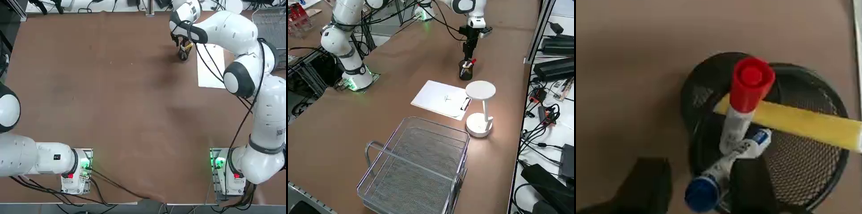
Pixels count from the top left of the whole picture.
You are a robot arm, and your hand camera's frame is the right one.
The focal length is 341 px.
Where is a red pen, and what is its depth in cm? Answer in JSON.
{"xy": [744, 93], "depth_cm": 14.7}
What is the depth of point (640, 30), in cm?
24.8
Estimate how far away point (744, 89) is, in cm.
14.3
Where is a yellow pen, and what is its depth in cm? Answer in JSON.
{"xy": [800, 123], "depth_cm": 19.0}
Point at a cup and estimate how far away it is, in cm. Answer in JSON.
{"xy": [814, 156], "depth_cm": 20.8}
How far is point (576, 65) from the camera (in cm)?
24.1
